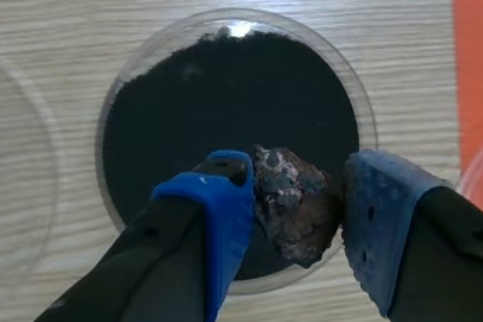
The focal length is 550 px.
Prompt: 0.4 inches wide hole, the small brownish-grey mineral pass or not
(yes/no)
Response: no

Prompt: Where along the depth axis is the small brownish-grey mineral, counting from the camera?
Response: 5.5 inches

